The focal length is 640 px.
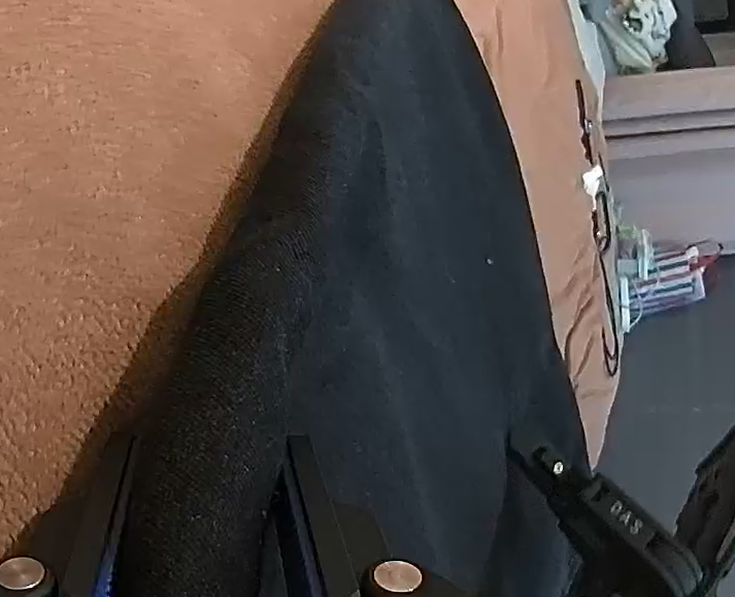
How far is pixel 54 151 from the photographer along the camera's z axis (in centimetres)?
10.5

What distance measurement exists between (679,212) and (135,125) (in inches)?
81.29

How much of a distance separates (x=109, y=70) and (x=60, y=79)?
1.4 cm

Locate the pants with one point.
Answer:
[387,213]

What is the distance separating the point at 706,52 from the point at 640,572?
2.157 m

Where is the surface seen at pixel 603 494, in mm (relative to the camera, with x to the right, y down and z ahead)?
(102, 79, 245)

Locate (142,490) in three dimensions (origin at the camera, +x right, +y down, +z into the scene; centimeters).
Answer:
(-3.6, 3.2, 9.7)

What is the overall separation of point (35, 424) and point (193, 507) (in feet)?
0.104

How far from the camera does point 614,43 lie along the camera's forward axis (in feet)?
5.335

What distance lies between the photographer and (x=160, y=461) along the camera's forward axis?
3.96 inches

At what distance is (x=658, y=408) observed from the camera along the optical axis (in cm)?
183.6

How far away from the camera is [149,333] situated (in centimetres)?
12.3

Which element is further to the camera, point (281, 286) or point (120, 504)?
point (281, 286)

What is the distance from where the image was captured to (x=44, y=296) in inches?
4.00

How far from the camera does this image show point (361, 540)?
9.1 centimetres

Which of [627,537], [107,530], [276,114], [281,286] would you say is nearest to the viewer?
[107,530]

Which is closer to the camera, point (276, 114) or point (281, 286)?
point (281, 286)

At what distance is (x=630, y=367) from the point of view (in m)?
1.964
